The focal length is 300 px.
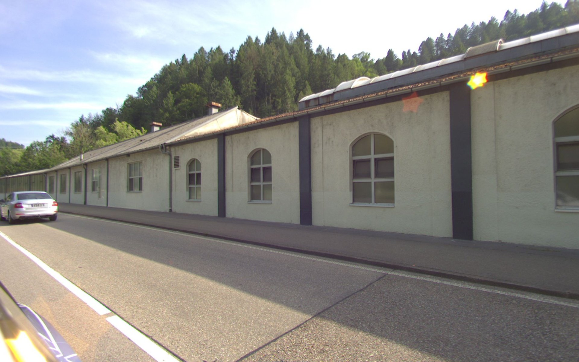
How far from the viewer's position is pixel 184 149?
16.2 m

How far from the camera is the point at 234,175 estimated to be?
13383mm

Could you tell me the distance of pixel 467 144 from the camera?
7265mm

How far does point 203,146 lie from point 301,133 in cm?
628

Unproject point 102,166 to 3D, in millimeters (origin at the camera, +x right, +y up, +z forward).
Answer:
(-14890, 1023, 24517)

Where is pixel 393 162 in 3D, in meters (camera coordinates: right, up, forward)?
(3.19, 0.50, 8.82)

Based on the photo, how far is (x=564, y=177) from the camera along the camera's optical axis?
20.9ft

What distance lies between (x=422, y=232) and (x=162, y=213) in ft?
43.6

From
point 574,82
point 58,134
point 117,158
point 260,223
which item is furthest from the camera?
point 58,134

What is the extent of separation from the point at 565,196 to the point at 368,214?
443 cm

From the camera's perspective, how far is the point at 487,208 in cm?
713

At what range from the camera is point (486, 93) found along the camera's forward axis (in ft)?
23.5

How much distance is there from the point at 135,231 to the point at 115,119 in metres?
69.0

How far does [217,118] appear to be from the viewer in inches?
786

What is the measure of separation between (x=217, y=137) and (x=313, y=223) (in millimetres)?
6359

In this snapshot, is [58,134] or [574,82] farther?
[58,134]

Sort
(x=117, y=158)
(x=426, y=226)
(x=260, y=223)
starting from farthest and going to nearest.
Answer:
1. (x=117, y=158)
2. (x=260, y=223)
3. (x=426, y=226)

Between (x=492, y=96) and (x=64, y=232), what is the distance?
1359cm

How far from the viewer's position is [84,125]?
75134 mm

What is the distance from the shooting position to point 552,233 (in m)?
6.37

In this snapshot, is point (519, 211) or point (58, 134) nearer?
point (519, 211)

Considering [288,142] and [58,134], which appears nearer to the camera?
[288,142]

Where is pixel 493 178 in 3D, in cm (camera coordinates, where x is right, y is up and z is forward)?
(488, 3, 706)
